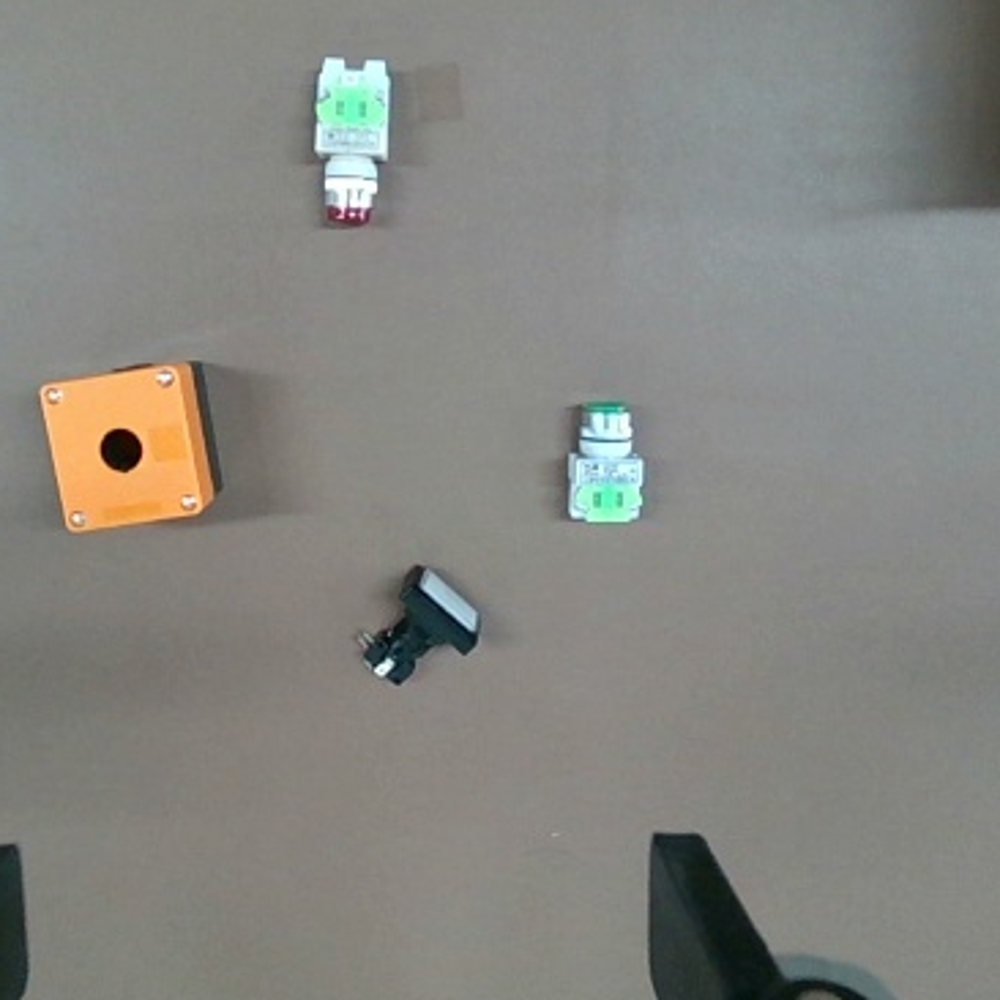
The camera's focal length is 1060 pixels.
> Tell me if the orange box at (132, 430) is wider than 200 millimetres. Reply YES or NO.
NO.
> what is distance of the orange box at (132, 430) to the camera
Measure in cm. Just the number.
53.1
